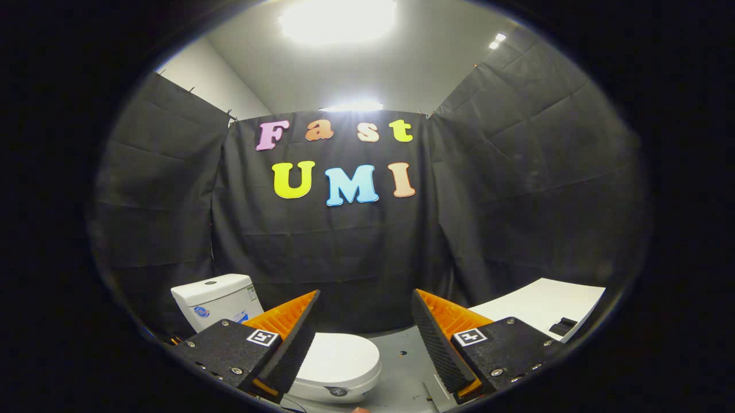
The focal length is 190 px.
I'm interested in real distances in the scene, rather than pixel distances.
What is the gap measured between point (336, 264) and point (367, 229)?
320 millimetres

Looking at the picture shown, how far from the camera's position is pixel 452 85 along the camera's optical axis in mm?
2247

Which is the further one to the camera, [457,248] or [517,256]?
[457,248]

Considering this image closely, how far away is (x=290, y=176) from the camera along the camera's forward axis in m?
1.287

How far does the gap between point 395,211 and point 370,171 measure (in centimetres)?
38.8

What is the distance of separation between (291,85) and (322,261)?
10.849 ft

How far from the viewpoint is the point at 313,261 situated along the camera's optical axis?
1.119 metres

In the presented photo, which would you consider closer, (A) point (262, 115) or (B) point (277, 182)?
(B) point (277, 182)

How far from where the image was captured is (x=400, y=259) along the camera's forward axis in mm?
1182

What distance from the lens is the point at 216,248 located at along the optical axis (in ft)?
3.253

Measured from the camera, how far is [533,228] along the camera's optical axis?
1.807ft

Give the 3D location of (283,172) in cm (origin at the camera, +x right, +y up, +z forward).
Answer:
(-67.9, 36.5, 128.4)

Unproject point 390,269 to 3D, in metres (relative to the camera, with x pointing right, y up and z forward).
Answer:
(0.111, -0.406, 1.158)

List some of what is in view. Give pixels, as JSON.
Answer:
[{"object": "white table", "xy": [540, 307]}]

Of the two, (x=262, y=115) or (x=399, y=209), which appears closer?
(x=399, y=209)

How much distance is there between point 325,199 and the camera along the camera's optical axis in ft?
4.109

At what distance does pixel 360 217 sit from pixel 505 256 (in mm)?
895

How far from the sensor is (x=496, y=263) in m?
0.732
